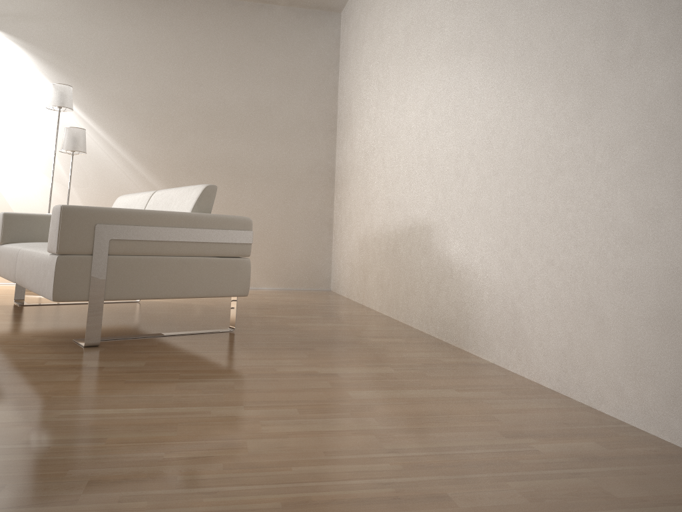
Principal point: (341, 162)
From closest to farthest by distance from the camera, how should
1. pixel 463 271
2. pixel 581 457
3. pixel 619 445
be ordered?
pixel 581 457, pixel 619 445, pixel 463 271

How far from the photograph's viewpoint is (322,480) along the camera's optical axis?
1.15m

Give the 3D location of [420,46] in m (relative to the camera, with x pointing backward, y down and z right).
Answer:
(-3.51, -0.70, 0.48)

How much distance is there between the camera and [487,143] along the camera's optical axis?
2.55 metres

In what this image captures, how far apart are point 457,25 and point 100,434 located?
2390 millimetres

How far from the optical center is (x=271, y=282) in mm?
5515

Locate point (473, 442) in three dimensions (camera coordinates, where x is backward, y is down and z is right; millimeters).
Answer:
(-1407, 674, 319)

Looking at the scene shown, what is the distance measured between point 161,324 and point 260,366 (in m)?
1.14

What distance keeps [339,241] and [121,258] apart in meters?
3.05

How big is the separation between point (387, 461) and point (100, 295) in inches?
63.8

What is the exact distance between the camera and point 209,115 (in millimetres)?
5584

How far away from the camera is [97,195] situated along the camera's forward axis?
528 cm

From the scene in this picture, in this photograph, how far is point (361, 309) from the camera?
164 inches

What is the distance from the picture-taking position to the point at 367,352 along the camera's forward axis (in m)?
2.51

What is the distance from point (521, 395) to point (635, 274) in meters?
0.56

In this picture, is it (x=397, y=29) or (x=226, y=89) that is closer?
(x=397, y=29)

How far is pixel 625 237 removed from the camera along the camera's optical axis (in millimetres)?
1665

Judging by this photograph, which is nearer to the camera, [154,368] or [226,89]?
[154,368]

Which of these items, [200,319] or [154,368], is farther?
[200,319]

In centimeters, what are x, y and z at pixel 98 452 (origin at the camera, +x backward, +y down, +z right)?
(-125, 62, -52)

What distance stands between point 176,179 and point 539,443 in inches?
179

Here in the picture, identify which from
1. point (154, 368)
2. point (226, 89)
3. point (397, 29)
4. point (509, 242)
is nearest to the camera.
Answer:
point (154, 368)

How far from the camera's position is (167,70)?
5.55 meters
